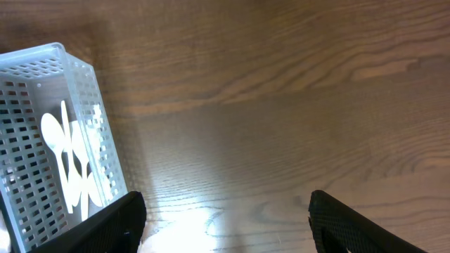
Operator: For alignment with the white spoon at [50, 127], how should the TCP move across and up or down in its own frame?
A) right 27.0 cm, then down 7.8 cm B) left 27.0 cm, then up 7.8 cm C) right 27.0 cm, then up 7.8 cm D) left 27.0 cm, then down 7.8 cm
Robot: D
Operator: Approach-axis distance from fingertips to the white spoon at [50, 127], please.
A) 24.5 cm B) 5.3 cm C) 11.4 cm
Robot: A
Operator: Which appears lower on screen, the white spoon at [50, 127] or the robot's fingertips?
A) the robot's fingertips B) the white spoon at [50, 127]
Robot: A
